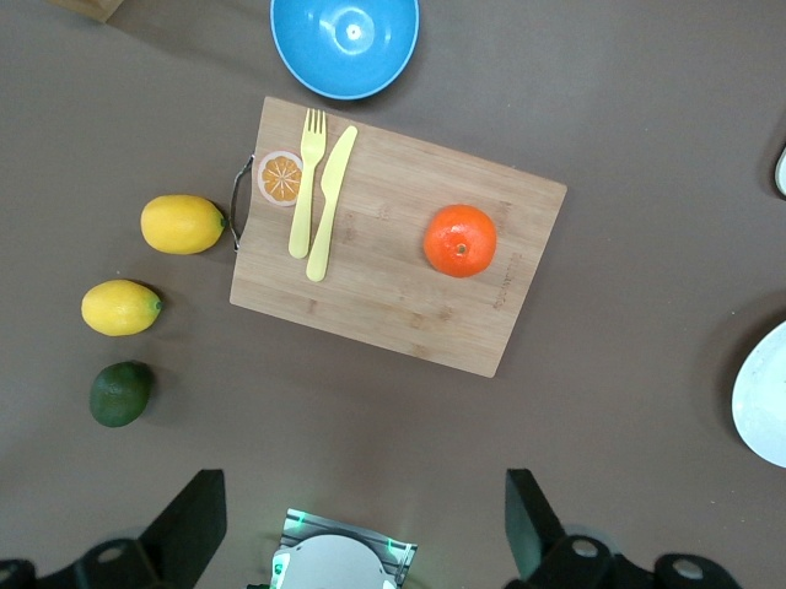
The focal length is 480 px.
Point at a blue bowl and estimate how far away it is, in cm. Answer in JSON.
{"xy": [345, 48], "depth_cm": 46.9}
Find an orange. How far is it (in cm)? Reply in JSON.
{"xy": [459, 242], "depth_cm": 46.5}
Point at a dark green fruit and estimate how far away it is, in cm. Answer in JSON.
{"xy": [120, 385], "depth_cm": 56.0}
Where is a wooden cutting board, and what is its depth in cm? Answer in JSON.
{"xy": [381, 297], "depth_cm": 55.1}
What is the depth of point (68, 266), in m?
0.57
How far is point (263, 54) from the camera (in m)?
0.48
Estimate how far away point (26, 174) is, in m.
0.53
